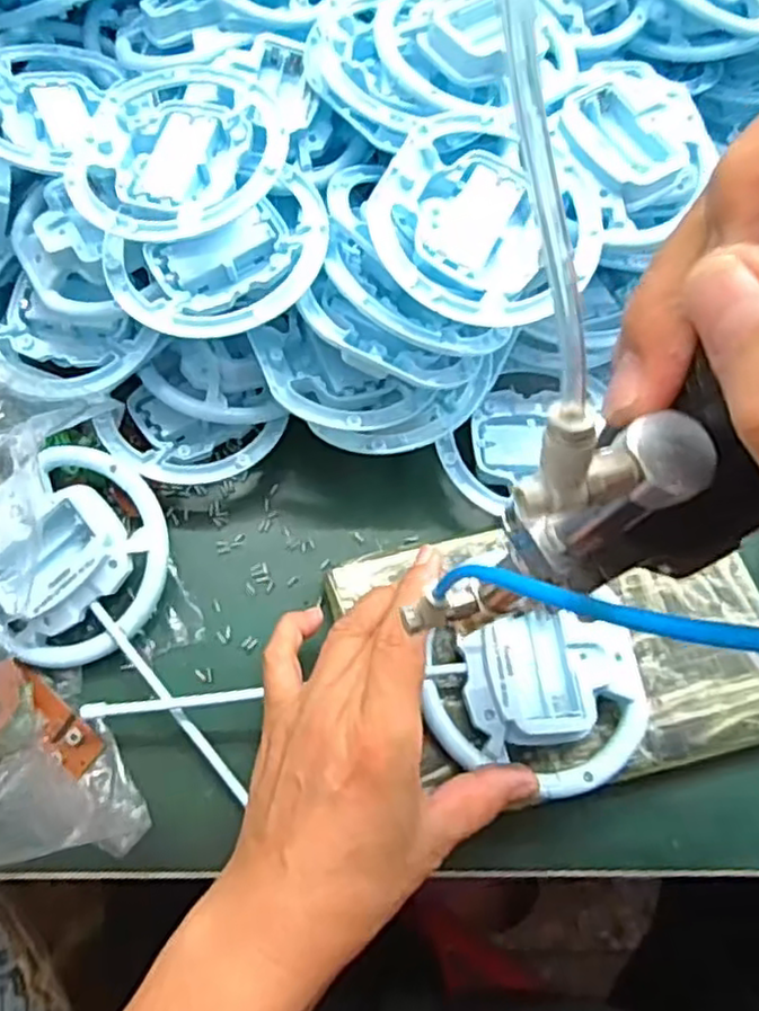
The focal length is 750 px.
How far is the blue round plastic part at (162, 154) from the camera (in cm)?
36.2
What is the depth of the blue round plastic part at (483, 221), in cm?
34.4
